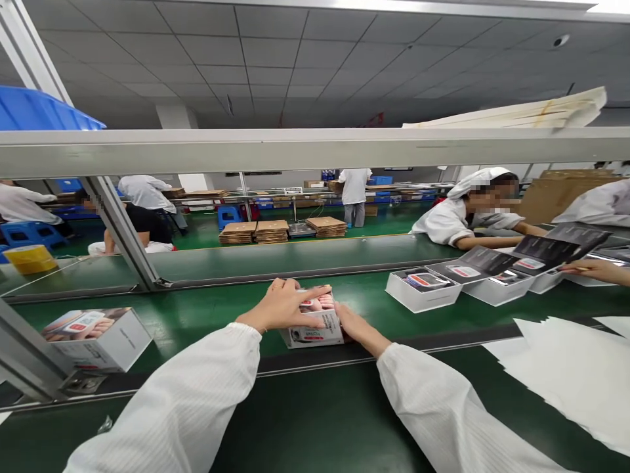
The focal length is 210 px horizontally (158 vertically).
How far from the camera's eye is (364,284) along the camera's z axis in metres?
0.717

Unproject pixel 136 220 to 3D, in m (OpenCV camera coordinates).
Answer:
(-1.405, -0.169, 1.523)

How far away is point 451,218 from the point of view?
105.9 cm

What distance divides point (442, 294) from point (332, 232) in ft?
8.580

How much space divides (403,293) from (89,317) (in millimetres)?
707

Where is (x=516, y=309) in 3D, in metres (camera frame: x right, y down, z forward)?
(0.580, 0.280, 0.638)

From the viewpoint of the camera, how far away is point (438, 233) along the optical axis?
1.045m

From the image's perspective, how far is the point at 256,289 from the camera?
60.2cm

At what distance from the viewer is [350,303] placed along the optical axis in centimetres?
62.3

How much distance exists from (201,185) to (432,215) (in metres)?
5.540

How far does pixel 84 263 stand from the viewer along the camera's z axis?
2.970 feet

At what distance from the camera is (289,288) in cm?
40.0

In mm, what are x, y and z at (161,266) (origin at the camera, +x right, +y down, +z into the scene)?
(-1079, 285, 1374)

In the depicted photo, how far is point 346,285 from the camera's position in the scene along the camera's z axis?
0.716m

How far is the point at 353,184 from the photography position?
3374mm
